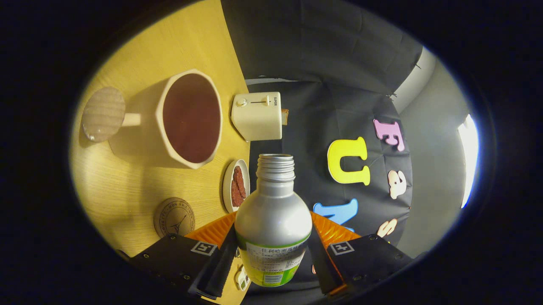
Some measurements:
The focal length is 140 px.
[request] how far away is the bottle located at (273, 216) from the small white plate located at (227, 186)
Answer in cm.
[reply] Around 25.3 centimeters
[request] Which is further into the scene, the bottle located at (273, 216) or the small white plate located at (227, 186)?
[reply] The small white plate
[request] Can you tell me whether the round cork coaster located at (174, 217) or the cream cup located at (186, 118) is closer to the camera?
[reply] The cream cup
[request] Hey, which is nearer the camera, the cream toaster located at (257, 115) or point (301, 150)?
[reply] The cream toaster located at (257, 115)
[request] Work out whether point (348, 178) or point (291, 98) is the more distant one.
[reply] Point (291, 98)
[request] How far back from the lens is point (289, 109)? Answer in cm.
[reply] Around 83.9 centimeters
